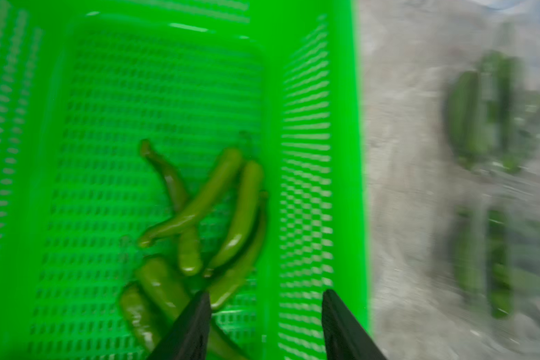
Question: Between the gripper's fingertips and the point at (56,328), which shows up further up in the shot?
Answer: the gripper's fingertips

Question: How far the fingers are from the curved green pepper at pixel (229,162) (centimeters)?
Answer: 11.5 centimeters

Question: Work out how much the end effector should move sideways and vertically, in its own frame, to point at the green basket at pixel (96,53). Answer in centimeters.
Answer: left by 15.4 centimeters, up by 8.0 centimeters

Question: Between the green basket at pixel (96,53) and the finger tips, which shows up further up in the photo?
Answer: the green basket at pixel (96,53)

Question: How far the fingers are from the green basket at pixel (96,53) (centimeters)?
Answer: 24.2 centimeters

